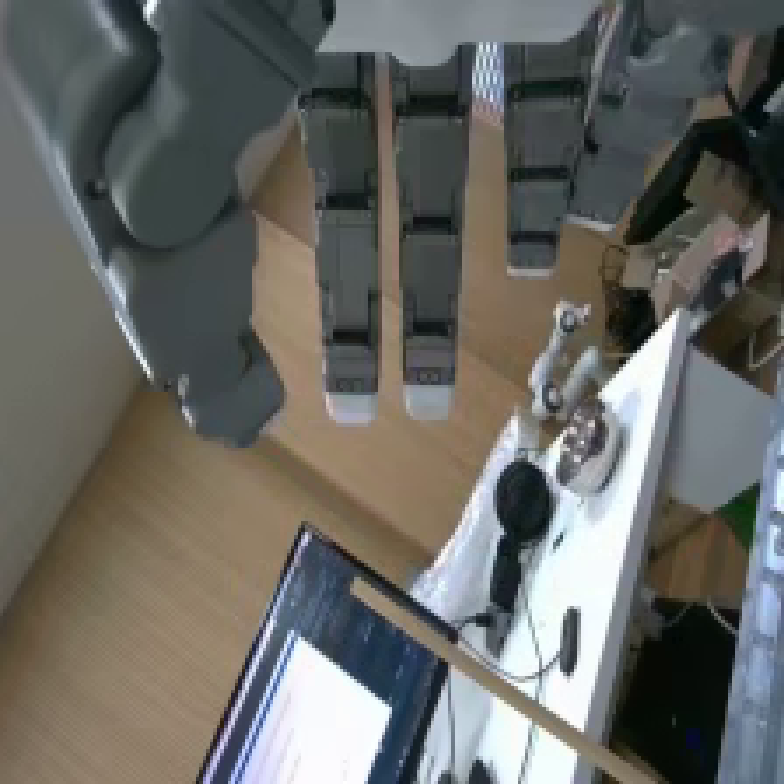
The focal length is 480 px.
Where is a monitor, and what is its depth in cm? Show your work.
Pixel: (316, 684)
Edges: (249, 651), (423, 724)
Size in the image = √((423 − 249)² + (724 − 651)²) = 189 px
True size ≈ 32.2 cm
Depth = focal length × true size ÷ size in the image = 480 × 32.2 ÷ 189 = 81.8 cm
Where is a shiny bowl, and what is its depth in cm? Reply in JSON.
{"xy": [589, 449], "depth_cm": 66.4}
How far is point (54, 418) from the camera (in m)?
2.09
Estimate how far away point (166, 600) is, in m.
2.37
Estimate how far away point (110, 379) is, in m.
2.36
